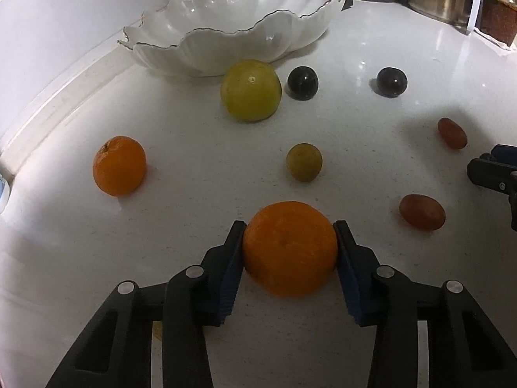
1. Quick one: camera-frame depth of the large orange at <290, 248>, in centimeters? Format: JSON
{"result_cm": 9.1}
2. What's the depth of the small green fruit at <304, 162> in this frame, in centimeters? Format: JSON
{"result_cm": 14.0}
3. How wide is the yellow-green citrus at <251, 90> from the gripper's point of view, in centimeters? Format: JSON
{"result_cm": 4.6}
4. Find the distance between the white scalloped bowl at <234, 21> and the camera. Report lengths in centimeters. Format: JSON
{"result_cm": 32.3}
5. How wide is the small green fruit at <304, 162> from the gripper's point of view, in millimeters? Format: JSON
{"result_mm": 22}
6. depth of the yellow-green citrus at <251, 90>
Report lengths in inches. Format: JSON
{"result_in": 6.4}
